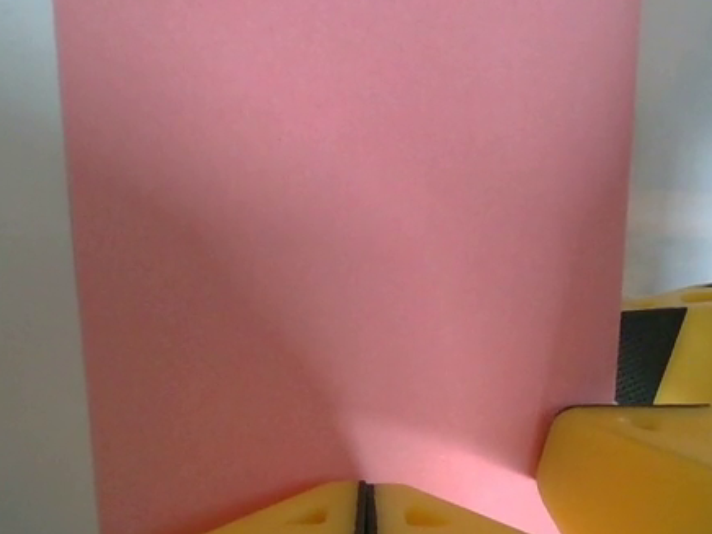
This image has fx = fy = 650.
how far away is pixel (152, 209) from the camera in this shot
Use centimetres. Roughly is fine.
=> 7 cm
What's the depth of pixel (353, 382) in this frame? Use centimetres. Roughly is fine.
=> 9 cm
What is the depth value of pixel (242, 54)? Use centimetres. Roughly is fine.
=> 8 cm
